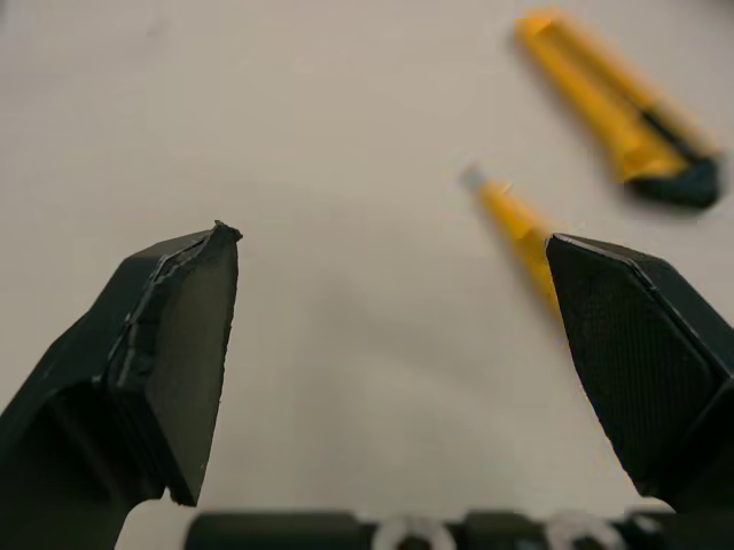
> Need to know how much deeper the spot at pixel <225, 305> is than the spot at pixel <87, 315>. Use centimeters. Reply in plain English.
The gap is 2.7 cm.
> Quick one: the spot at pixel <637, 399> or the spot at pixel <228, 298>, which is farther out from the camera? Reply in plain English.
The spot at pixel <228, 298> sits farther back.
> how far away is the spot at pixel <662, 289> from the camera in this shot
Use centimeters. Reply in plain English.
Around 6.5 cm.
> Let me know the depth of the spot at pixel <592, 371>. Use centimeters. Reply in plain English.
The spot at pixel <592, 371> sits about 8.1 cm away.
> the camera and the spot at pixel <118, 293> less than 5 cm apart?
No
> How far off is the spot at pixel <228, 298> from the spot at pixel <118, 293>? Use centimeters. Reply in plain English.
It's about 2.9 cm.
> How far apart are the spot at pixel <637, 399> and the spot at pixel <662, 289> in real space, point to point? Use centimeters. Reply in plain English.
Looks like 1.7 cm.
